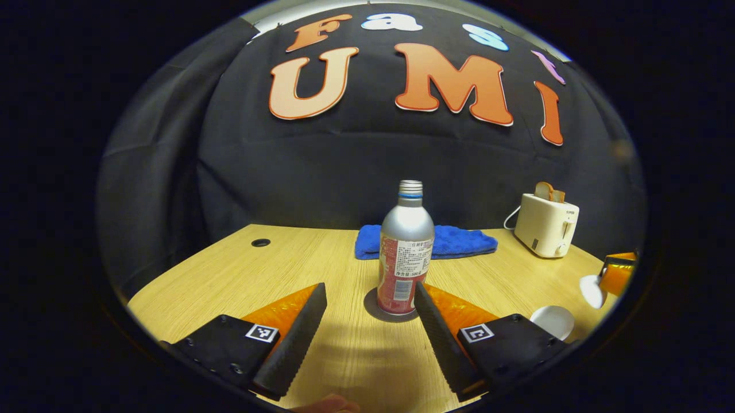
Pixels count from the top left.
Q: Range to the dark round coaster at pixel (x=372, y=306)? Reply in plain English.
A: The estimated depth of the dark round coaster at pixel (x=372, y=306) from the camera is 19.8 centimeters.
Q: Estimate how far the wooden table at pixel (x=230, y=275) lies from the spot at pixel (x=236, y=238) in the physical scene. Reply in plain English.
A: The wooden table at pixel (x=230, y=275) lies at a distance from the spot at pixel (x=236, y=238) of about 18.8 centimeters.
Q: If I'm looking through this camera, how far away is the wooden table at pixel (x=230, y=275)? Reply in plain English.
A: Along the camera's viewing axis, the wooden table at pixel (x=230, y=275) is 23.0 centimeters out.
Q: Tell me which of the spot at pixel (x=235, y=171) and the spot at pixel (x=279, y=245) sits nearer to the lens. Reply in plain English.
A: The spot at pixel (x=235, y=171) and the spot at pixel (x=279, y=245) differ in depth, and the closer of them is the spot at pixel (x=279, y=245).
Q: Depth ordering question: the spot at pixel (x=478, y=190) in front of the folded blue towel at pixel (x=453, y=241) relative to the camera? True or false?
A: False
